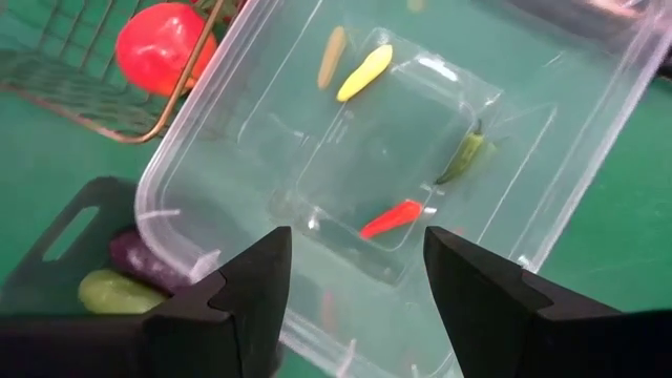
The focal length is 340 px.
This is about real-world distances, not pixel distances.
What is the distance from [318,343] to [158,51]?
262 millimetres

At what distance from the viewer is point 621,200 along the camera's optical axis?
0.294m

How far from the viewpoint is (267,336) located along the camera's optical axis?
0.079 meters

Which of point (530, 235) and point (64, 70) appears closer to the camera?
point (530, 235)

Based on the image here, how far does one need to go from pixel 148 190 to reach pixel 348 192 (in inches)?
6.84

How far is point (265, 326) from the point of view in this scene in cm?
7.7

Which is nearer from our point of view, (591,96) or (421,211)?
(591,96)

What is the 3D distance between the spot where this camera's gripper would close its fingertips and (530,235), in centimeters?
10.0

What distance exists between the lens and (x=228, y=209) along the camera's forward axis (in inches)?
9.42

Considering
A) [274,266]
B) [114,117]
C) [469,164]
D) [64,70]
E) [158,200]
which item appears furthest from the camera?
[64,70]

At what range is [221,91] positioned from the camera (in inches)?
7.43

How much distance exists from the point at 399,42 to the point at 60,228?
327mm

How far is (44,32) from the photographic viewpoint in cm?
36.3

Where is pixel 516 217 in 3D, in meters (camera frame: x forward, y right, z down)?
(0.181, 0.096, 0.016)

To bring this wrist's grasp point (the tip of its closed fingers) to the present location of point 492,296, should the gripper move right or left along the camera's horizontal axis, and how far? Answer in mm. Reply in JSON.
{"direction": "right", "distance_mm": 22}

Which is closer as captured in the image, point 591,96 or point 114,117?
point 591,96

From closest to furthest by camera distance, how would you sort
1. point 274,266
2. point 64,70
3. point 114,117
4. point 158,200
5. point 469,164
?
point 274,266 < point 158,200 < point 114,117 < point 469,164 < point 64,70

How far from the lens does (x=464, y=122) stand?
0.309 meters

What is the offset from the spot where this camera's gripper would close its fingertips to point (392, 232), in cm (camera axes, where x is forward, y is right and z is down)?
(19.9, 4.0, 2.1)

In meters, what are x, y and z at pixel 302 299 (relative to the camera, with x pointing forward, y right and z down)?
(0.195, -0.018, 0.063)

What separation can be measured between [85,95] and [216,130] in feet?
0.560

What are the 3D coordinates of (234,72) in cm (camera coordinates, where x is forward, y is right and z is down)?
(19.0, -5.6, -6.4)

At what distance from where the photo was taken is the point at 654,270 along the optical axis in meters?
0.287

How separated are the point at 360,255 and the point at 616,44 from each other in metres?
0.226

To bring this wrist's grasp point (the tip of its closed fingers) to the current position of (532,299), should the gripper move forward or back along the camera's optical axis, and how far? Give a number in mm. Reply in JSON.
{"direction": "back", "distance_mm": 46}

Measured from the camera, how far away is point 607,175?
0.976 feet

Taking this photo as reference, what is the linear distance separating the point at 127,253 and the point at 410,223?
0.244 metres
